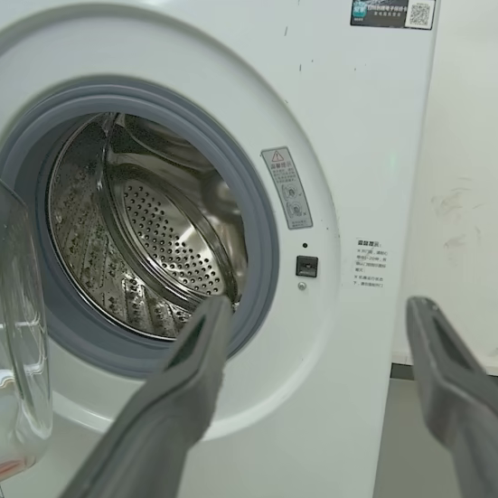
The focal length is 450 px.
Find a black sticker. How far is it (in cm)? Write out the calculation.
Location: (392, 10)
Edge pixels: (350, 8), (434, 13)
Span in the image = sqrt((434 - 350)^2 + (13 - 8)^2) = 84 px
Physical span ≈ 6.9 cm
Distance from the camera = focal length * physical span / span in the image = 450 * 6.9 / 84 = 37.0 cm
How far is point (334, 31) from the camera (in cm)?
37.5
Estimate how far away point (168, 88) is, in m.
0.429
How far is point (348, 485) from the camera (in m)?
0.543
